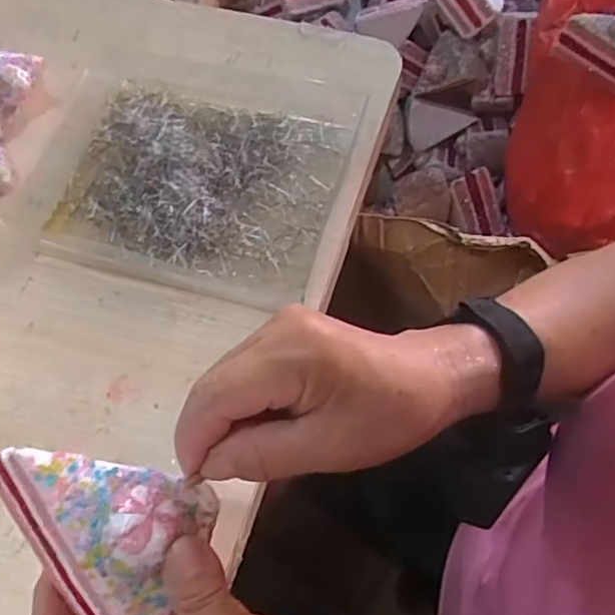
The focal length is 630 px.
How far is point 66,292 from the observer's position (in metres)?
0.44

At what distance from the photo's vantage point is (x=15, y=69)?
49.5cm

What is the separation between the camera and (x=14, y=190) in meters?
0.48

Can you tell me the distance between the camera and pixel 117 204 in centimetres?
45.6

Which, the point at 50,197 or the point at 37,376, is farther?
the point at 50,197

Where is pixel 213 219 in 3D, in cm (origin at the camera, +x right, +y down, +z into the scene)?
(-6.5, -6.1, 44.4)

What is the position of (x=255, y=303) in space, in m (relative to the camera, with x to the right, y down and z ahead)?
(-0.035, -0.002, 0.429)

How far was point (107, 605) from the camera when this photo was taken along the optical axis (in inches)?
9.57

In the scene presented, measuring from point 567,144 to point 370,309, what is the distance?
1.003 ft

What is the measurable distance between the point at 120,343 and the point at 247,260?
0.10 metres

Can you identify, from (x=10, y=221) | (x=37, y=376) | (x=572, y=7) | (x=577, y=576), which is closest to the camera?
(x=577, y=576)

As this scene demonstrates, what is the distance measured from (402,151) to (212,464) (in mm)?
726

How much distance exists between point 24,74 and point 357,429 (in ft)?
1.38

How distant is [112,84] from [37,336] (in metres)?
0.22

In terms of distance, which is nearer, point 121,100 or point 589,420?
point 589,420

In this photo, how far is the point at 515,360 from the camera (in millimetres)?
291

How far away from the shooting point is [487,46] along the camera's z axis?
84.3 cm

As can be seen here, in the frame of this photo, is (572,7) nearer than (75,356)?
No

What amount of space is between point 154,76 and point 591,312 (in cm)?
39.1

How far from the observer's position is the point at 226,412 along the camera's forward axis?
0.749ft

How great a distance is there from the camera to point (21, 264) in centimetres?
45.3

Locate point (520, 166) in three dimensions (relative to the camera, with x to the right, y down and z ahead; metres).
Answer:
(0.259, -0.171, 0.763)

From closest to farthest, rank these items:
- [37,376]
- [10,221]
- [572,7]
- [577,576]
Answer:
1. [577,576]
2. [37,376]
3. [10,221]
4. [572,7]
